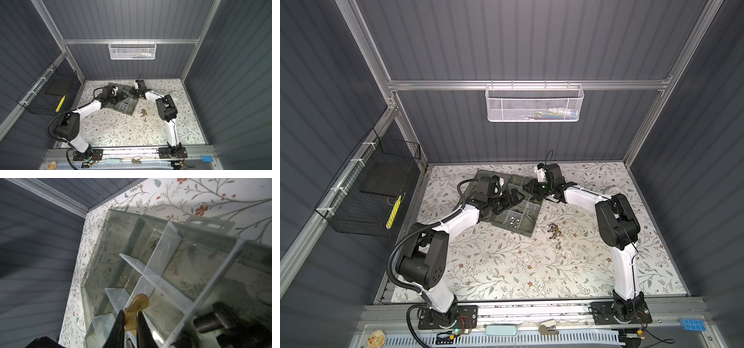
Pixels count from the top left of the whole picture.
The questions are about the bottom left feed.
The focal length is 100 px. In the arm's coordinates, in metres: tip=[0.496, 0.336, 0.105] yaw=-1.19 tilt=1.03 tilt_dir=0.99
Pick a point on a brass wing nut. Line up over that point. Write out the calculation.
Brass wing nut: pixel (138, 301)
Spot straight below the gripper: (167, 306)
Error right in the picture: about 0.013 m, ignoring height (the point only appears left of the landing spot because of the viewpoint)
Error up in the picture: about 0.012 m
Picture right, in the arm's axes = (cos(yaw), sin(yaw)) = (cos(-1.19), sin(-1.19)) = (0.372, -0.928)
Picture up, in the arm's axes = (-sin(yaw), cos(yaw)) = (0.928, 0.372)
Move = error right * picture right + error up * picture up = 0.013 * (0.372, -0.928) + 0.012 * (0.928, 0.372) = (0.016, -0.008) m
Goal = tip + move = (0.496, 0.336) + (0.016, -0.008) = (0.512, 0.328) m
Length of the move = sqrt(0.016^2 + (-0.008)^2) = 0.018 m
Lined up to begin with (within 0.02 m)? 0.018 < 0.02, so yes
